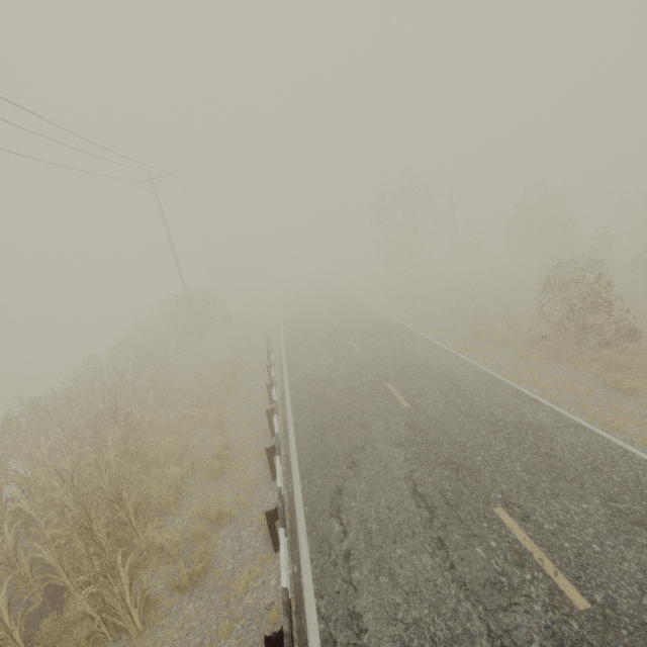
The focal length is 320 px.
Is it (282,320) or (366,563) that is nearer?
(366,563)

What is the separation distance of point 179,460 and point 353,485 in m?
5.55

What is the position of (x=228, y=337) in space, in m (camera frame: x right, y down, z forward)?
(-6.93, 1.00, 23.72)

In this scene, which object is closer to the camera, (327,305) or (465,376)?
(465,376)

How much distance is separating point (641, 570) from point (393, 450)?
176 inches

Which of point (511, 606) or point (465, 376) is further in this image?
point (465, 376)

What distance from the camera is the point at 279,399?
12.5 meters

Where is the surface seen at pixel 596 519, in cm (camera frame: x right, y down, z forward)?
(465, 333, 550)

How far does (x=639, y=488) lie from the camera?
236 inches

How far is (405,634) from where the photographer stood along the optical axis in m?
4.42

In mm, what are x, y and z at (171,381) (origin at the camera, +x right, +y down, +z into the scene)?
(-7576, 2895, 16109)

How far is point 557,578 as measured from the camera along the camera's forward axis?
471cm

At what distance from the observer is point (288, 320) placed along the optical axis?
25203 mm

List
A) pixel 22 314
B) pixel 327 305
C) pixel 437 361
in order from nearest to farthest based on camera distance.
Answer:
1. pixel 437 361
2. pixel 327 305
3. pixel 22 314

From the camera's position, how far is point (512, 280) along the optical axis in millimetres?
26469

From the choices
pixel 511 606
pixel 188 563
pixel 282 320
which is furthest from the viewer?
pixel 282 320

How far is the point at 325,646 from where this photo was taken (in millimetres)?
4488

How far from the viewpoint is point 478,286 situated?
2505cm

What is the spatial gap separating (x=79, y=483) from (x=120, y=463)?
163 centimetres

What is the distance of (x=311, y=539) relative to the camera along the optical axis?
616 cm

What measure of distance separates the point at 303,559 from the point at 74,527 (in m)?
4.07

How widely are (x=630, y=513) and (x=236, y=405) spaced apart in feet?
36.9
